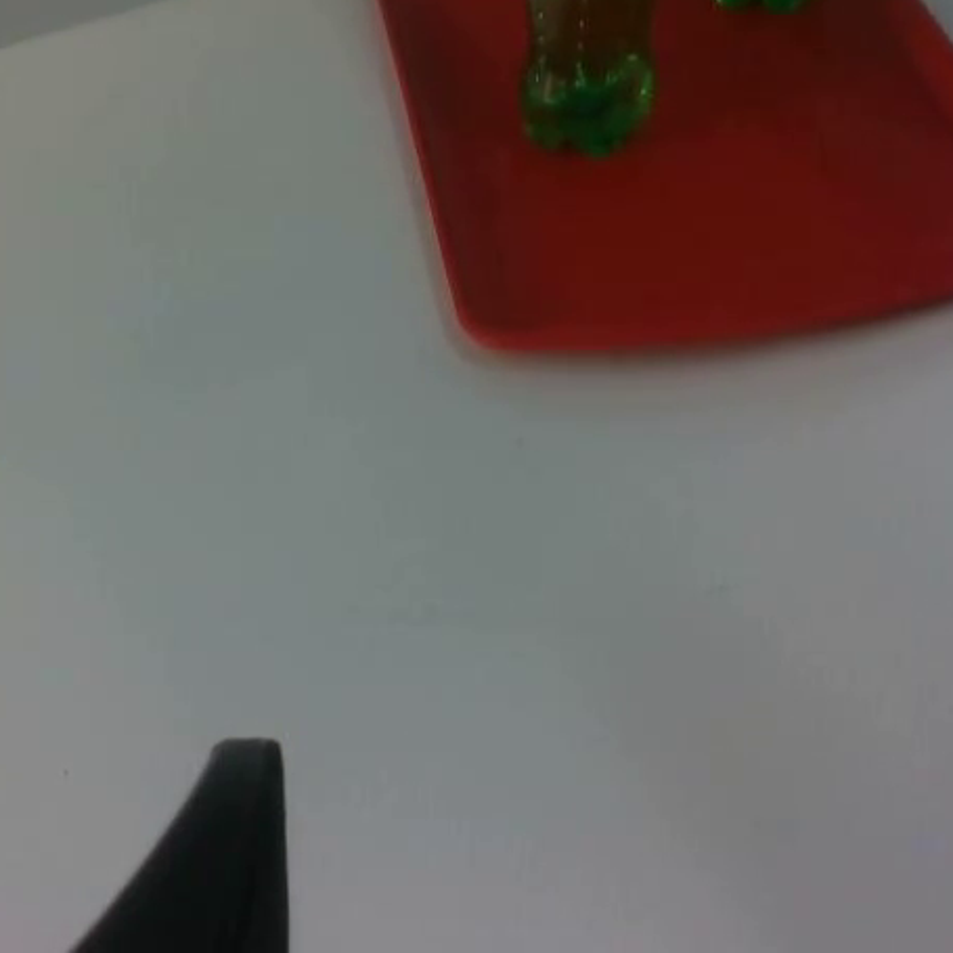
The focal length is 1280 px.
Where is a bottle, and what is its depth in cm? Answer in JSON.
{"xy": [589, 82], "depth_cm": 58.1}
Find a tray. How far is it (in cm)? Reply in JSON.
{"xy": [794, 193], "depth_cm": 57.7}
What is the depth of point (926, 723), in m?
0.420
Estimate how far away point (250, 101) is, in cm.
67.7
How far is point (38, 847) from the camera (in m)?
0.432
